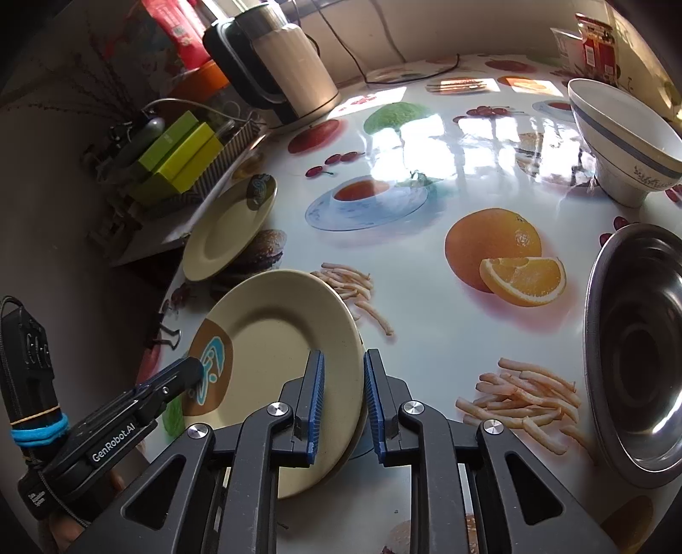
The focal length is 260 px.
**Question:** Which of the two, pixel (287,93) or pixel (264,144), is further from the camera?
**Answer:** Pixel (264,144).

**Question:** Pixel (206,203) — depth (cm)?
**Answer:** 40.1 cm.

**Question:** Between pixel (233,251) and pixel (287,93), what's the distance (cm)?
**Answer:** 27.7 cm.

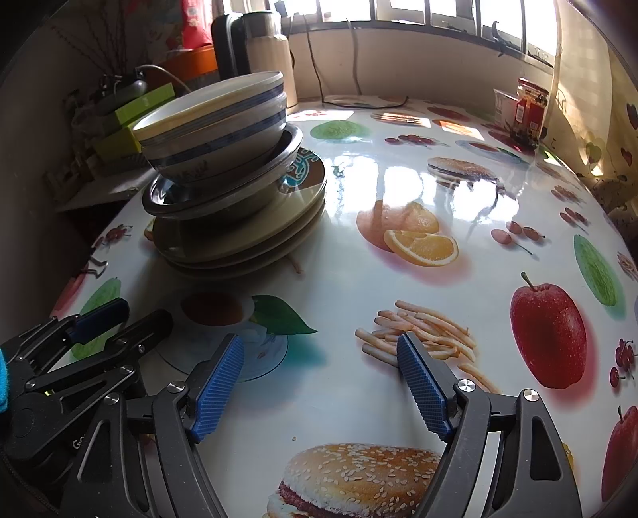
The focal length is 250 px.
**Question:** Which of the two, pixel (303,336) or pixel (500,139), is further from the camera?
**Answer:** Pixel (500,139).

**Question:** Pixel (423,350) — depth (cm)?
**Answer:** 9.5 cm.

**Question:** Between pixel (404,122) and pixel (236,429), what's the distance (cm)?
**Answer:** 44.1 cm.

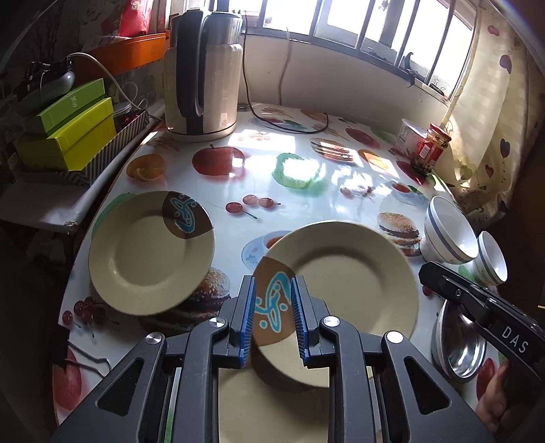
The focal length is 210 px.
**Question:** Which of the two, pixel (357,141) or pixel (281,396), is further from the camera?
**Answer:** Pixel (357,141).

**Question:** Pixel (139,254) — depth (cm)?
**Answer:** 18.9 cm.

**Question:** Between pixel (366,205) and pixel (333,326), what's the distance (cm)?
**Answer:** 26.9 cm.

